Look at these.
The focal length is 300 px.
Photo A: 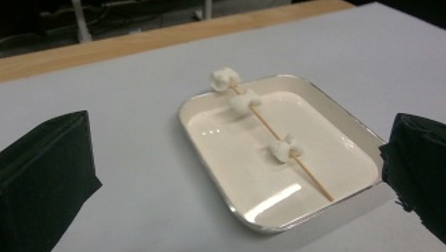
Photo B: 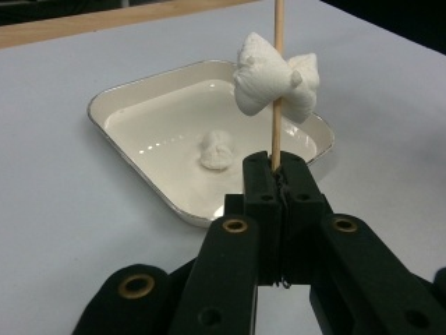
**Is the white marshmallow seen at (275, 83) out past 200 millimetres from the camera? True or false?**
false

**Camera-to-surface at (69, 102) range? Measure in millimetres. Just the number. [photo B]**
259

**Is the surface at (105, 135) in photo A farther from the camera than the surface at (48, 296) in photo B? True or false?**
true

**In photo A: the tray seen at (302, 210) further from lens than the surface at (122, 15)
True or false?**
false

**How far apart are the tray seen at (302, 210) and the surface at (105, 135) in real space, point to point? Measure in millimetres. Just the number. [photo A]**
180

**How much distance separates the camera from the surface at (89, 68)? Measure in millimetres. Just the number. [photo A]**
345

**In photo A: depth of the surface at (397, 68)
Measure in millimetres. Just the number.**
388

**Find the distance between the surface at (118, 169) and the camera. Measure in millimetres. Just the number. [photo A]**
241

